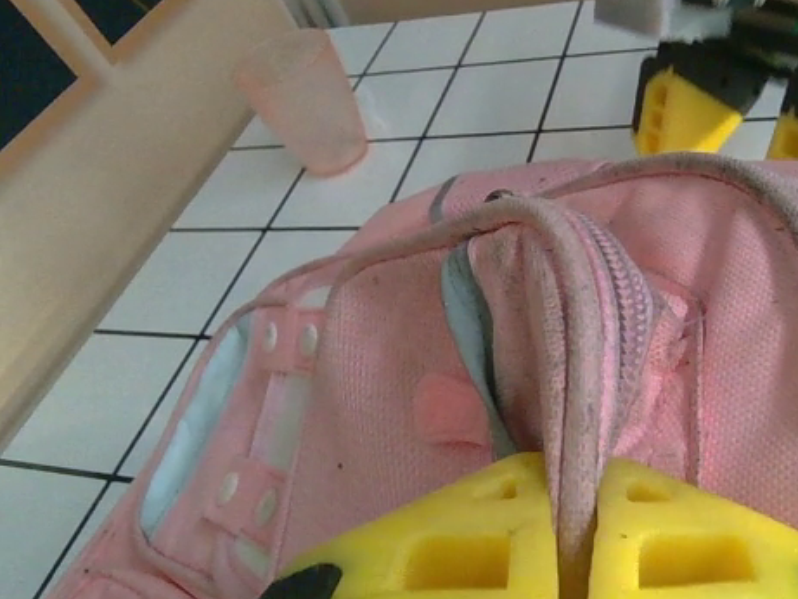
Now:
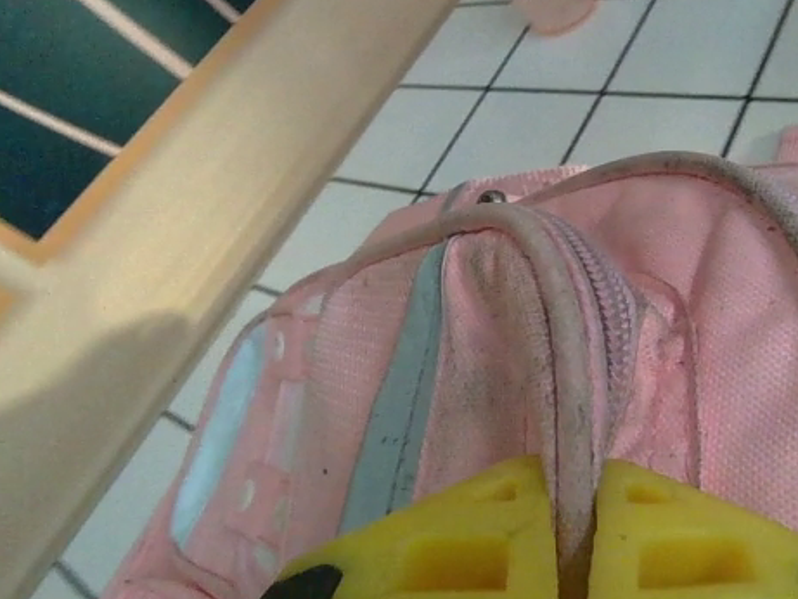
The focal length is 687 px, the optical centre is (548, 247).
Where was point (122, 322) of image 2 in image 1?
out of view
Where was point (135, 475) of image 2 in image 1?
out of view
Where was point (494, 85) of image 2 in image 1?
[272, 226]
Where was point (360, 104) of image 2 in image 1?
[126, 251]
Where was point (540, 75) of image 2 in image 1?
[319, 213]
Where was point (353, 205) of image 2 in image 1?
[123, 356]
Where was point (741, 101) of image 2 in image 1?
hidden
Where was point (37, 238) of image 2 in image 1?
out of view
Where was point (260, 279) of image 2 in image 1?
[5, 451]
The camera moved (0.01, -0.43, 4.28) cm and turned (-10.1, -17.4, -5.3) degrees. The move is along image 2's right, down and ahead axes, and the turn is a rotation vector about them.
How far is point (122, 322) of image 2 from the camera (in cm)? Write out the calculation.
Match in image 1: out of view, so can't triangulate
Estimated depth ≈ 45.4 cm
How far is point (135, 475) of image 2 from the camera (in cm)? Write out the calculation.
Match in image 1: out of view, so can't triangulate
Estimated depth ≈ 42.4 cm
